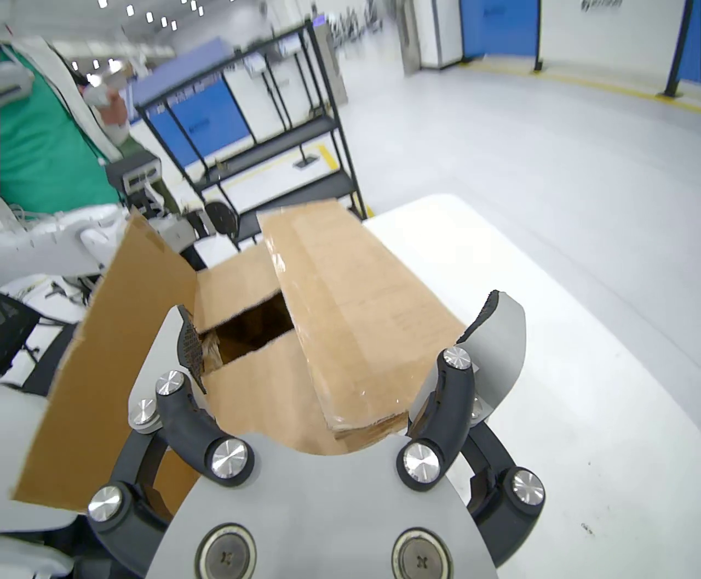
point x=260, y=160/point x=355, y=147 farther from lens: point x=355, y=147
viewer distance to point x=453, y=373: 0.08 meters
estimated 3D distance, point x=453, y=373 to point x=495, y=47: 4.36 meters
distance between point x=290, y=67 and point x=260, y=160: 3.34 meters
